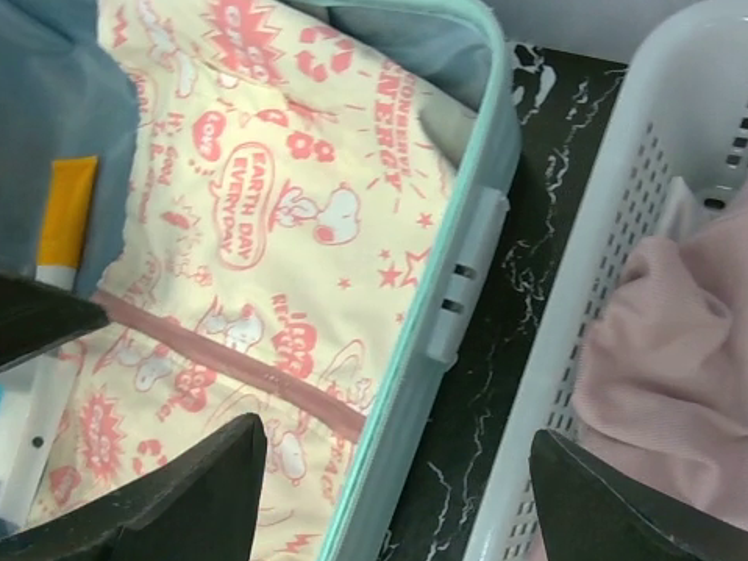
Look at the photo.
The distance separating the white basket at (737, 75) from the fingertips is 9 in.
The distance separating the pink garment at (733, 388) from the fingertips is 8 in.
